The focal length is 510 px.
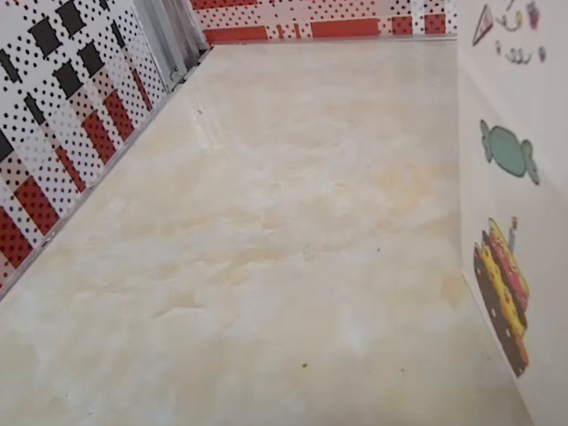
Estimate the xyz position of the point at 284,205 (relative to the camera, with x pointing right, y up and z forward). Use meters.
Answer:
(0.003, 0.005, 0.310)

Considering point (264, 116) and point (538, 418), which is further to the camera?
point (264, 116)

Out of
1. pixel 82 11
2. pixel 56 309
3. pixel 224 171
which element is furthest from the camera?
pixel 82 11

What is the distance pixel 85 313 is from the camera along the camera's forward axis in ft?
0.95

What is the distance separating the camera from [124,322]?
0.916 ft

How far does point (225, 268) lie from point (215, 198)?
58mm

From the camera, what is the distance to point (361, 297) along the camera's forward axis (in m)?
0.25

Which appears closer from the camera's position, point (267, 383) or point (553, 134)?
point (553, 134)

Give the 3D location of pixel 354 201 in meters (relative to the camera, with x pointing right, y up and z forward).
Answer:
(0.043, 0.007, 0.297)

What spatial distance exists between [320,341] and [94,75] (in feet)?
1.06

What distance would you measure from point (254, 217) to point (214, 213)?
1.05 inches

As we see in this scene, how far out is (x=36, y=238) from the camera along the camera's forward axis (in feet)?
1.38

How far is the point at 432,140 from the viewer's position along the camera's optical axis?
31.8 centimetres

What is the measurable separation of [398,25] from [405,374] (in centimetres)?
34.0

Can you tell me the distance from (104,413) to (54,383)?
34 millimetres

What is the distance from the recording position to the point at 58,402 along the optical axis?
0.26m

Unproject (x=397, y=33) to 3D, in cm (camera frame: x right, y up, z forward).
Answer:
(10.9, 15.9, 46.5)

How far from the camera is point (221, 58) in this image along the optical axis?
466mm

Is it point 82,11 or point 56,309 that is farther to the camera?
point 82,11

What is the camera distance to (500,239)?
0.17 metres

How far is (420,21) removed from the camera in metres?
0.45

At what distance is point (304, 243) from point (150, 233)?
9.8 cm

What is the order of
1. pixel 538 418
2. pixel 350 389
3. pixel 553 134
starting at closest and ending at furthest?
pixel 553 134 < pixel 538 418 < pixel 350 389
